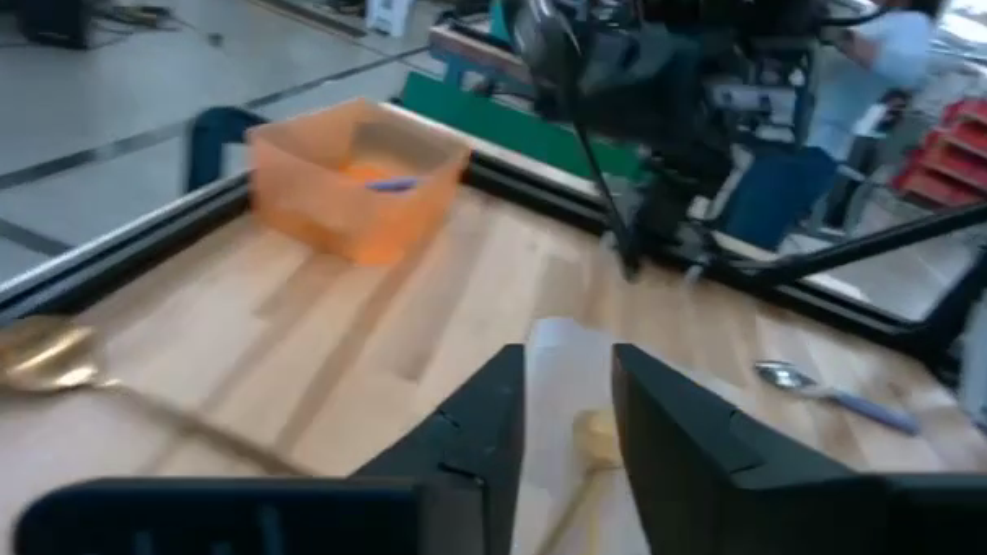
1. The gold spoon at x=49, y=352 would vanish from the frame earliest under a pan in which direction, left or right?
Right
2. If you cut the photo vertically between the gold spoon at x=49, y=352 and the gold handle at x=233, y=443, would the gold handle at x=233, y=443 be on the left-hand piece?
No
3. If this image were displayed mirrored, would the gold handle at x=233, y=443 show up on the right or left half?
Right
